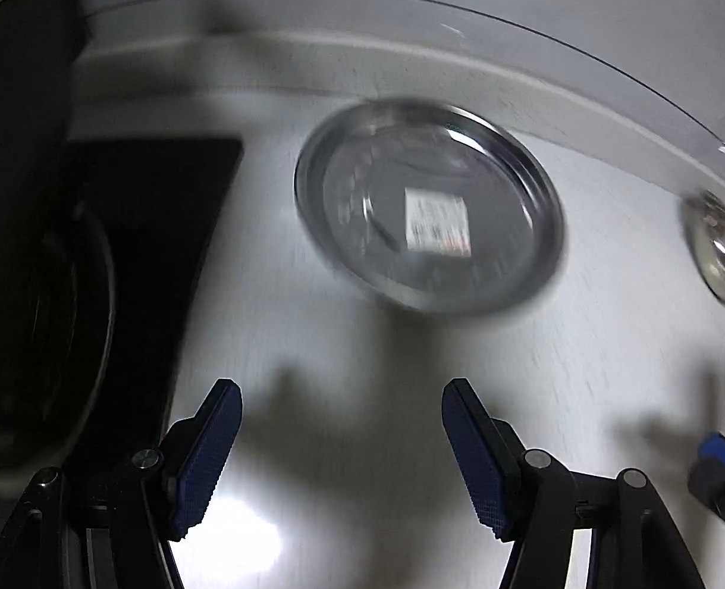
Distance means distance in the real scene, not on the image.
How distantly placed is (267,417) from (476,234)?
0.547ft

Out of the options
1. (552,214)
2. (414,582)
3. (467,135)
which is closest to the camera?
(414,582)

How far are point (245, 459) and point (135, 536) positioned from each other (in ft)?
0.399

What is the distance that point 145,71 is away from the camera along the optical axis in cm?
25.5

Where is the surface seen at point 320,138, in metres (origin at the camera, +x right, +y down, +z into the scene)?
(-0.027, -0.104, 0.228)

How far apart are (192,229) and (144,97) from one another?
0.578 feet

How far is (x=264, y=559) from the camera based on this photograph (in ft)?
0.463

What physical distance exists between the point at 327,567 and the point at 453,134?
296 mm

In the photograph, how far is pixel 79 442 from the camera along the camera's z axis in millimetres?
145

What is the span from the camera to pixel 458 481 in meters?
0.167

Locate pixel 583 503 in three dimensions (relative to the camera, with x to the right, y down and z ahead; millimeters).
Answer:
(53, 49, 65)

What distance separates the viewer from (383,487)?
162 mm

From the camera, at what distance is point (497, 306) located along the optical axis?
0.667 feet

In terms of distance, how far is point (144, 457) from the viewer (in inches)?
2.72

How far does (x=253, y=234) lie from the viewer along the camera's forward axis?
211 mm

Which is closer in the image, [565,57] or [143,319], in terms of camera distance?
[143,319]

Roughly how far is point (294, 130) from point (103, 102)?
8.17 inches

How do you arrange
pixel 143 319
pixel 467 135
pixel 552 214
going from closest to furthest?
pixel 143 319, pixel 552 214, pixel 467 135

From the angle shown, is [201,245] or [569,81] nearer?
[201,245]

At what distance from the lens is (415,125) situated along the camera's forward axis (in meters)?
0.259

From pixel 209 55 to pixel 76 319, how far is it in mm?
241

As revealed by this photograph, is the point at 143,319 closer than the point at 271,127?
Yes

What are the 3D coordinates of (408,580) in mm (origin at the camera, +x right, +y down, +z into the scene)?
(26, 144, 143)
